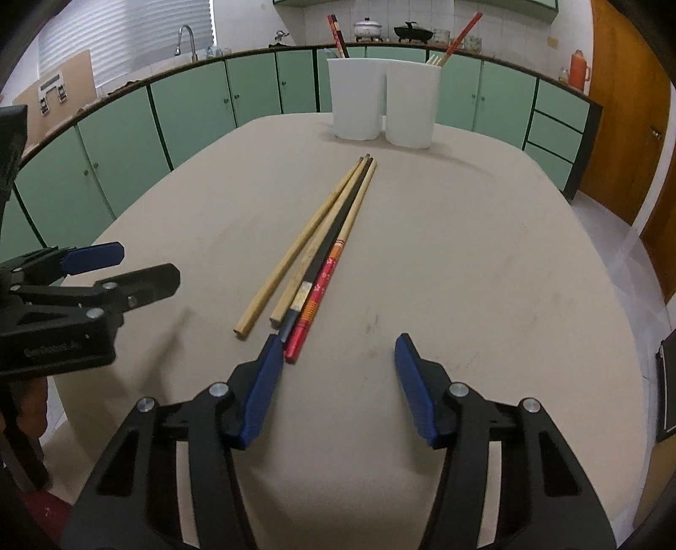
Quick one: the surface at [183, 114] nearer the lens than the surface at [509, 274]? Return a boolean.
false
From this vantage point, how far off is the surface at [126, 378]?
110 millimetres
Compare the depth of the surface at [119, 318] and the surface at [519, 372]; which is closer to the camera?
the surface at [119, 318]
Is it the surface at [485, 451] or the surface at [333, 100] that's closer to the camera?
the surface at [485, 451]
